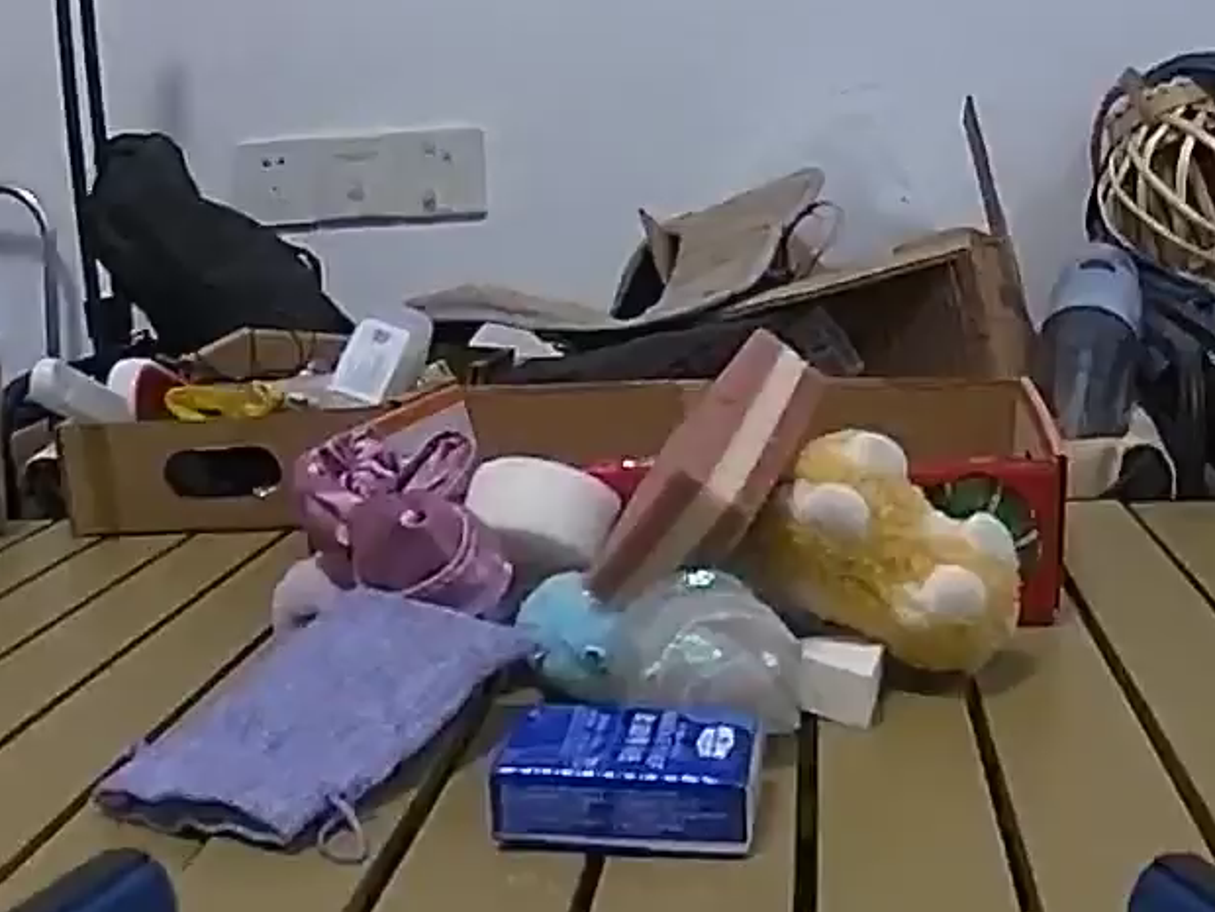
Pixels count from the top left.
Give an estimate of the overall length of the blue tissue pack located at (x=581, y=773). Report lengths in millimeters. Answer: Estimated 74 millimeters.
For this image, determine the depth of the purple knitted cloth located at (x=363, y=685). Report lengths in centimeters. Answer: The camera is 46.2 centimeters from the purple knitted cloth located at (x=363, y=685).
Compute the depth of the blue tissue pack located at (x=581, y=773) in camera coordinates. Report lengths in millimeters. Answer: Around 404 millimeters.
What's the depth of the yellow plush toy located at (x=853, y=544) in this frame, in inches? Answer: About 19.4 inches from the camera.
